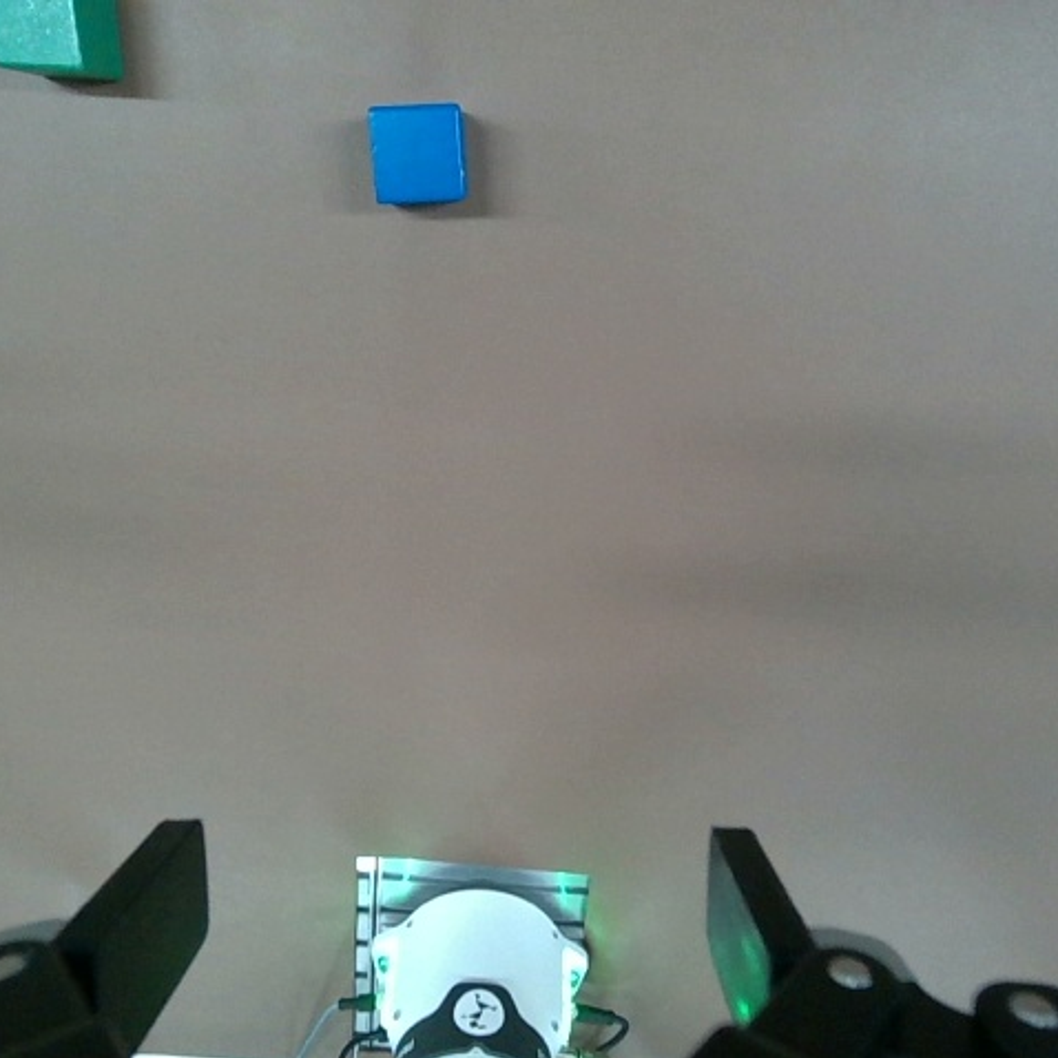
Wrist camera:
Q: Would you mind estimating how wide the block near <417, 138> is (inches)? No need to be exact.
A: 2 in
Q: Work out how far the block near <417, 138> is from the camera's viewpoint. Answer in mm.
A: 469 mm
